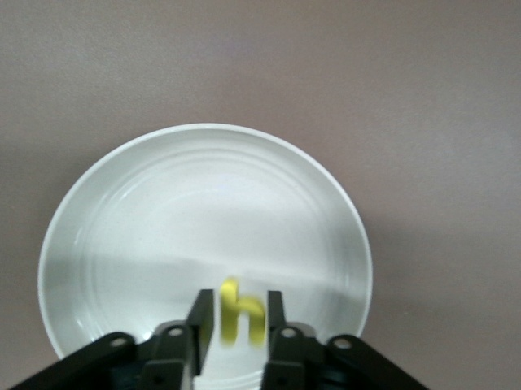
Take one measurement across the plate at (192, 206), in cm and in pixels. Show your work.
True size ≈ 18.4 cm
Edges: (43, 245), (362, 226)
Apparent size = √((362 − 43)² + (245 − 226)²) = 320 px
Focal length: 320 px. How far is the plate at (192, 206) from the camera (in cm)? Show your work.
Distance = focal length × true size / apparent size = 320 × 18.4 / 320 = 18.4 cm
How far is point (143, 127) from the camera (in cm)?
19.7
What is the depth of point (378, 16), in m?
0.199
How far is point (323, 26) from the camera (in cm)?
19.7
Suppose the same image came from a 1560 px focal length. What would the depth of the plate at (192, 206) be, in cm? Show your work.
Distance = focal length × true size / apparent size = 1560 × 18.4 / 320 = 89.7 cm
